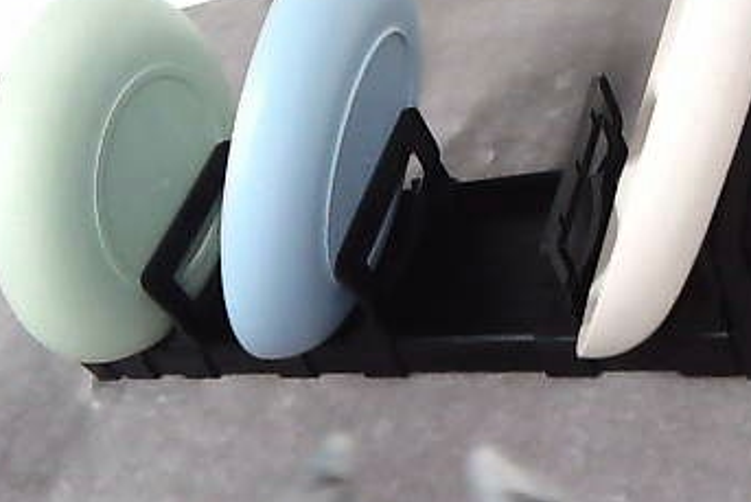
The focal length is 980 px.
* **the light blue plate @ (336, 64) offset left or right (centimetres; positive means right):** -2.9
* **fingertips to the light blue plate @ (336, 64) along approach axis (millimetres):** 269
